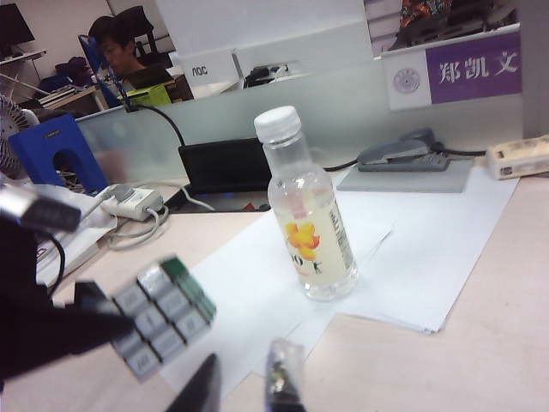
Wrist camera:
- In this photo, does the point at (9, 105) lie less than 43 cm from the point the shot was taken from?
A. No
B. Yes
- A. No
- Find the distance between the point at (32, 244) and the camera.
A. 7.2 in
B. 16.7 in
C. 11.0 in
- C. 11.0 in
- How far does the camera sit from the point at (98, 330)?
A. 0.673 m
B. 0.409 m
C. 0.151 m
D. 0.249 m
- D. 0.249 m
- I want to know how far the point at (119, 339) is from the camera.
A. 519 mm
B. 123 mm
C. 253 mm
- C. 253 mm
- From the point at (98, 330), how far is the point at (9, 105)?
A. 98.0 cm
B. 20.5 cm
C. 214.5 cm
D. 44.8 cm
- A. 98.0 cm
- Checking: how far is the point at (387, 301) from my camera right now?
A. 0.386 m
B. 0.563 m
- A. 0.386 m
